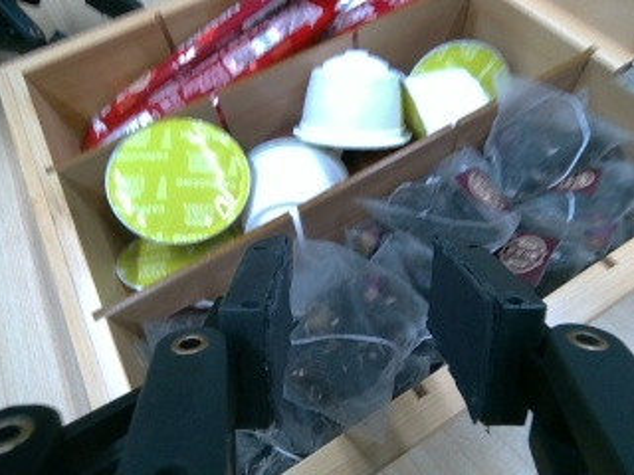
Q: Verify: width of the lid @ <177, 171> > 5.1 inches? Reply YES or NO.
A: NO.
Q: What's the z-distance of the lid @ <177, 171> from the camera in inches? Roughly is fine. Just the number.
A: 6
